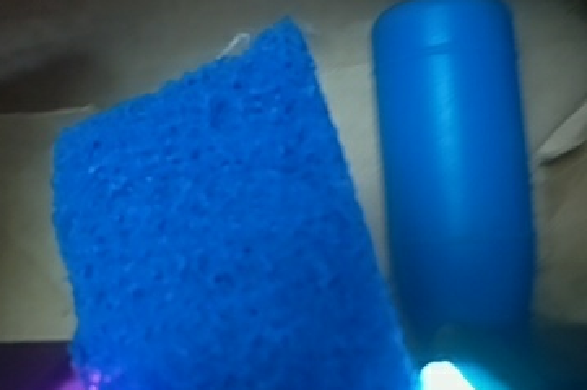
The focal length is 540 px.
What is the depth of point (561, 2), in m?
0.132
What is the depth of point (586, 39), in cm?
13.1
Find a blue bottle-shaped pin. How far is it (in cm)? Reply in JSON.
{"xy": [460, 228], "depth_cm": 11.5}
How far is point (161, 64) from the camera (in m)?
0.157
